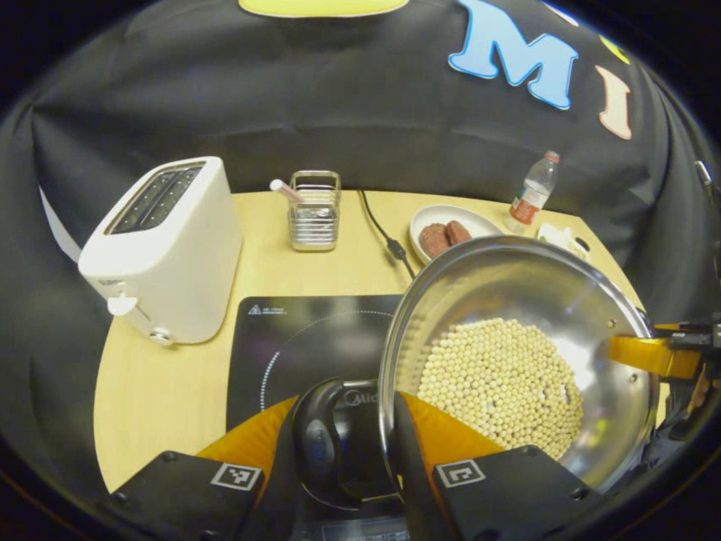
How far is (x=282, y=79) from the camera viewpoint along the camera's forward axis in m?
0.321

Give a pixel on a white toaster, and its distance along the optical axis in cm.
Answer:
[164,247], 17.3 cm

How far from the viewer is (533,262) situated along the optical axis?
214mm

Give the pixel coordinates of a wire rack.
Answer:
[315, 213]

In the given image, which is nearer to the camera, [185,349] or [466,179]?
[185,349]

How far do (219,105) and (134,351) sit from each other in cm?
45.8

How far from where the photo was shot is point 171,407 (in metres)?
0.211

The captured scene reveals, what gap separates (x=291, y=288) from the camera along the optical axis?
0.362 m

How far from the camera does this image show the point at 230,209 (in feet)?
1.079

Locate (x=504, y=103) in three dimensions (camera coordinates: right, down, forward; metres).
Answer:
(0.307, -0.395, 0.393)

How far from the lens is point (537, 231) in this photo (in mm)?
555

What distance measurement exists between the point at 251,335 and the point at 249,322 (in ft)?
0.056

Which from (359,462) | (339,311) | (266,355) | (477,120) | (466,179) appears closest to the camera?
(359,462)

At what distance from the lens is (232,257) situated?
0.338 metres

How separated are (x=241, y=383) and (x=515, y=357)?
0.848ft

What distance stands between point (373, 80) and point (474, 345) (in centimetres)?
47.5

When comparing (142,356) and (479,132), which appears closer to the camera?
(142,356)

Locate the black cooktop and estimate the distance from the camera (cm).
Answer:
(303,335), 26.1 cm

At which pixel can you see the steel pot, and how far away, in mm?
(562, 309), 221 mm

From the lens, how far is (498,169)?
1.770ft

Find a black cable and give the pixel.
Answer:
[396, 248]

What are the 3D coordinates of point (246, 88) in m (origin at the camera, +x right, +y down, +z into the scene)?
(-0.182, -0.348, 0.317)
